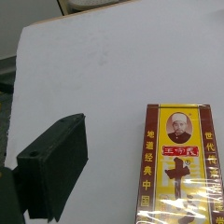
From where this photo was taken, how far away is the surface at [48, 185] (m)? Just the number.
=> 0.069
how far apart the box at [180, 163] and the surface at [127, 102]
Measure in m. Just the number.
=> 0.104
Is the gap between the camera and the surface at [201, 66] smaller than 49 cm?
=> yes
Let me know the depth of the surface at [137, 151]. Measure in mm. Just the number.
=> 185
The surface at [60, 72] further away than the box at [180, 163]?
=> yes
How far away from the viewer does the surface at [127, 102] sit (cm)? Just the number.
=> 22.9
